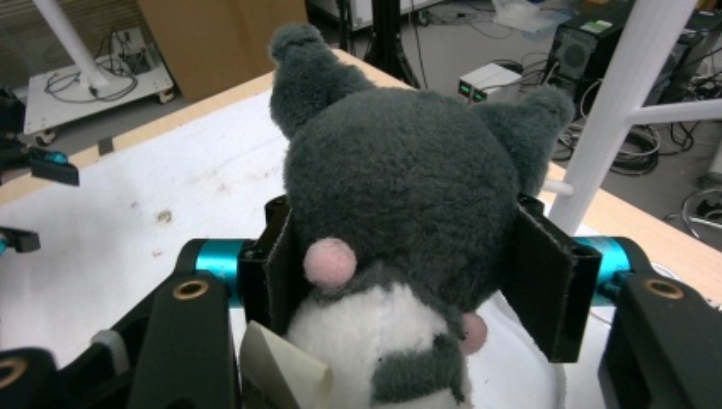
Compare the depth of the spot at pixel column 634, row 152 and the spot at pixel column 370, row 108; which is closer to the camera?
The spot at pixel column 370, row 108
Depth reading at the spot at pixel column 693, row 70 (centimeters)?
137.8 cm
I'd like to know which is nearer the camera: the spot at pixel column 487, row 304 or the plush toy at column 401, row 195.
The plush toy at column 401, row 195
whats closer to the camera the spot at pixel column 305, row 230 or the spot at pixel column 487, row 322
The spot at pixel column 305, row 230
